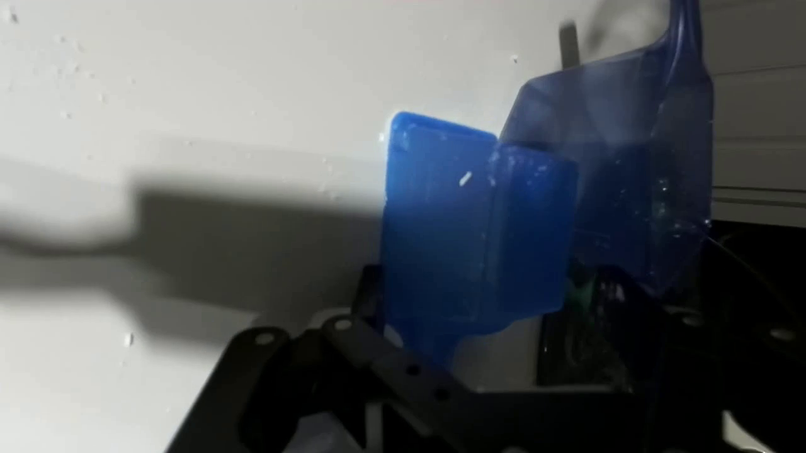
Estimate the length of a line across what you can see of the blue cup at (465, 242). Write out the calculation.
Actual size ≈ 6.5 cm
Edges: (382, 233), (566, 255)
Size in pixels = √((566 - 382)² + (255 - 233)²) = 185 px
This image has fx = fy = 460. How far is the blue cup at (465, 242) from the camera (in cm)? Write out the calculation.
Distance = focal length · actual size / size in pixels = 460 · 6.5 / 185 = 16.2 cm
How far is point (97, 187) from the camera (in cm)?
10.6
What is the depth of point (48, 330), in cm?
10.3
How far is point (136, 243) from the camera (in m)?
0.112
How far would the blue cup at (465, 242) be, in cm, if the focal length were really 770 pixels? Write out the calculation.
Distance = focal length · actual size / size in pixels = 770 · 6.5 / 185 = 27.1 cm
